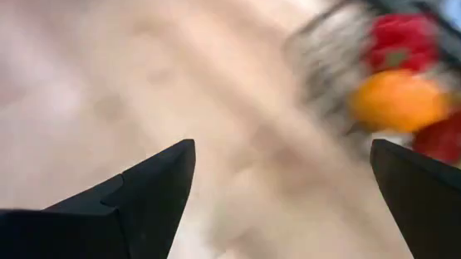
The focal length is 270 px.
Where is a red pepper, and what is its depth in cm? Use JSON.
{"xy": [403, 50], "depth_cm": 28.6}
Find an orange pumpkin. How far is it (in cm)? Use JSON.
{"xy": [397, 102], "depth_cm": 27.0}
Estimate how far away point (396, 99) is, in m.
0.270
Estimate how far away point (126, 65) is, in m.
0.331
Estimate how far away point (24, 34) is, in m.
0.339
